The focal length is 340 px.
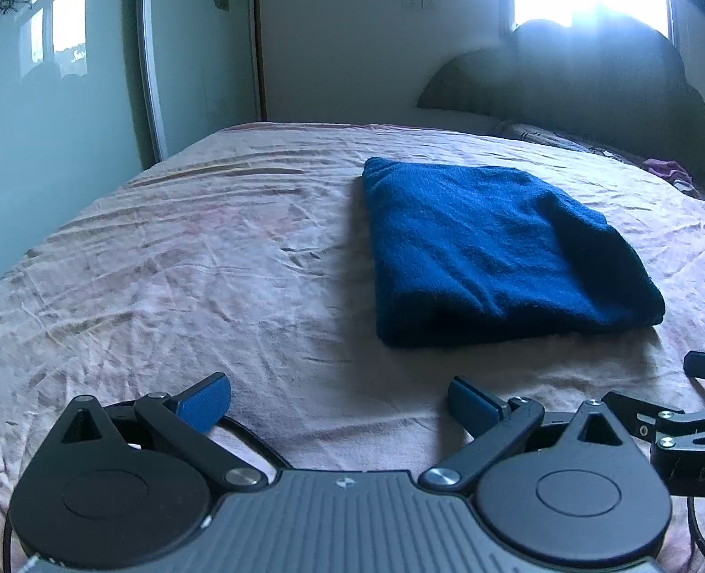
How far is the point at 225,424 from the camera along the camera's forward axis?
123 mm

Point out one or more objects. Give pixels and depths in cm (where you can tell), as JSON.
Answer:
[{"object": "purple cloth", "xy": [667, 171]}, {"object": "pale green wardrobe door", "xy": [53, 121]}, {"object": "pink bedsheet", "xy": [189, 276], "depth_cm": 20.9}, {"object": "dark headboard", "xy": [576, 80], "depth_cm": 107.9}, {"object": "patterned pillow", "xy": [544, 137], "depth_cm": 93.9}, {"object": "dark blue fleece garment", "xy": [494, 253], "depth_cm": 17.6}]

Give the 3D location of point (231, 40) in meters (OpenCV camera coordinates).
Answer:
(-0.484, -1.022, 1.060)

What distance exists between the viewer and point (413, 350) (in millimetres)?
156

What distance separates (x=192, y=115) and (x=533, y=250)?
1.168 m

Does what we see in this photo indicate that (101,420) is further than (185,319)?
No

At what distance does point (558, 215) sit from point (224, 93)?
1340mm

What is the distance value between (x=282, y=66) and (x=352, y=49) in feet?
1.100

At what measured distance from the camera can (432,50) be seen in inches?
46.79

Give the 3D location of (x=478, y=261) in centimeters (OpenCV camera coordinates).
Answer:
(6.6, -1.4, 17.0)

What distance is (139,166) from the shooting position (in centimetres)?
80.0

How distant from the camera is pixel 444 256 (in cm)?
16.9

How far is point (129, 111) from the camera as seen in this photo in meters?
0.698

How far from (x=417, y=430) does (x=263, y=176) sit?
339 mm

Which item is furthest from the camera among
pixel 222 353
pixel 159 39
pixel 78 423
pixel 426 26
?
pixel 426 26

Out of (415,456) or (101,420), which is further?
(415,456)

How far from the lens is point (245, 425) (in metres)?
0.124

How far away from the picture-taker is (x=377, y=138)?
566 millimetres
